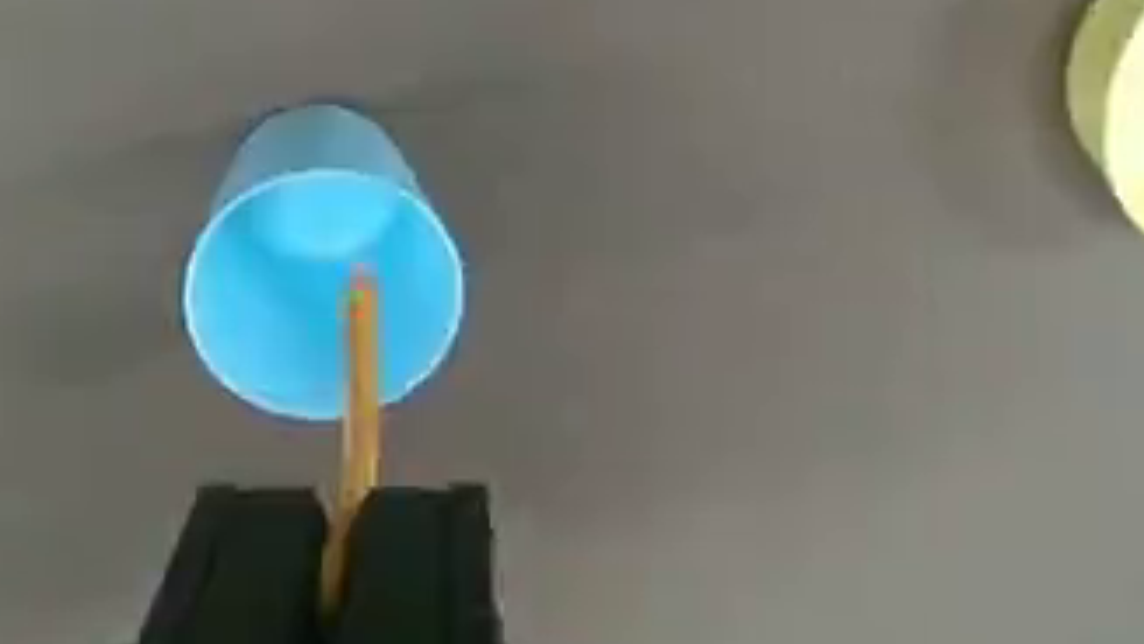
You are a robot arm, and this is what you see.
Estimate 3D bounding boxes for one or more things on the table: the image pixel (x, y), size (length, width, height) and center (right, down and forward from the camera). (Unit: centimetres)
- blue cup: [316, 197], [7.7, 7.4, 7.6], [-7.7, -2.6, 40.6] cm

